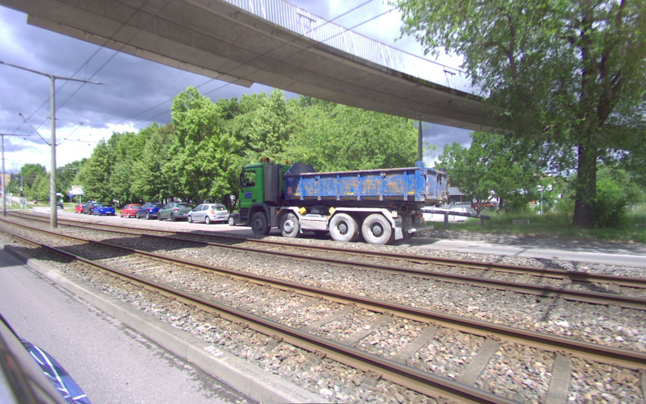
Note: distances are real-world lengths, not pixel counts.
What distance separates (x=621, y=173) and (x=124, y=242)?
64.0 feet

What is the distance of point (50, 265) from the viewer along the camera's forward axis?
722 centimetres

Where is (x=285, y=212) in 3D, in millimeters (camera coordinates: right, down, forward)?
(-1316, 467, 13427)

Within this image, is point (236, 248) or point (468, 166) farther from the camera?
point (468, 166)

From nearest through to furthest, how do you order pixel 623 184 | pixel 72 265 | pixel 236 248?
pixel 72 265
pixel 236 248
pixel 623 184

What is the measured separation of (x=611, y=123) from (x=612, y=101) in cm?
341

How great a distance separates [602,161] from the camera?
1463 centimetres

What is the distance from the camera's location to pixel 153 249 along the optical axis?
10978 mm

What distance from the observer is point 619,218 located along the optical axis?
13741 millimetres

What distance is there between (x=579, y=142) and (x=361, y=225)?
9.00m

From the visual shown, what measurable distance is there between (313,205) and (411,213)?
4.22 meters

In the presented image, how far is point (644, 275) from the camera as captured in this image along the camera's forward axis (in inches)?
219

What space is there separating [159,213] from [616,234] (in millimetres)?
30172

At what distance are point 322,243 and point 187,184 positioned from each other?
23.7 meters

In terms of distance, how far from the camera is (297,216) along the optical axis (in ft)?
42.9

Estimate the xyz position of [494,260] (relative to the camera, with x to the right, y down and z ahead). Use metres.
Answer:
(3.67, 1.21, 6.97)

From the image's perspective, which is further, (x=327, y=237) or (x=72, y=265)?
(x=327, y=237)

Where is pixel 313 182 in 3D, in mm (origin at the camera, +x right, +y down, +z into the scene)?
(-181, -672, 12570)

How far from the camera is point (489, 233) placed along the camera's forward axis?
14019 millimetres

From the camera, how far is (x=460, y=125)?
19482 mm

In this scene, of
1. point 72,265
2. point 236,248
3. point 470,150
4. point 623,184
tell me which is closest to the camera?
point 72,265

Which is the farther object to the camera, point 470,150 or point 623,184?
point 470,150

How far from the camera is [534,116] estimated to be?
14427 millimetres
